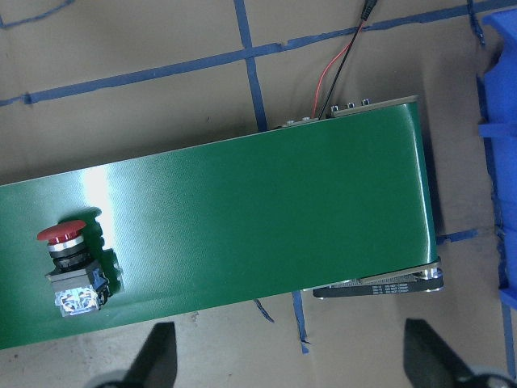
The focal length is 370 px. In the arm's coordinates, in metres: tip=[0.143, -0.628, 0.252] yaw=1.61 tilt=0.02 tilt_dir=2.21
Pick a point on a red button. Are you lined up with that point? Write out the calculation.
Red button: at (63, 232)
Where the gripper would land: (270, 241)
Gap right in the image ≈ -0.179 m
Gap up in the image ≈ 0.015 m
Image right, in the arm's axes = (cos(yaw), sin(yaw)) = (cos(1.61), sin(1.61)) = (-0.039, 0.999)
Image up, in the arm's axes = (-sin(yaw), cos(yaw)) = (-0.999, -0.039)
Move = gap right * image right + gap up * image up = -0.179 * (-0.039, 0.999) + 0.015 * (-0.999, -0.039) = (-0.008, -0.179) m
Goal = tip + move = (0.143, -0.628) + (-0.008, -0.179) = (0.135, -0.807) m
Length of the move = sqrt((-0.008)^2 + (-0.179)^2) = 0.179 m
Lined up (within 0.02 m)? 0.179 >= 0.02, so no
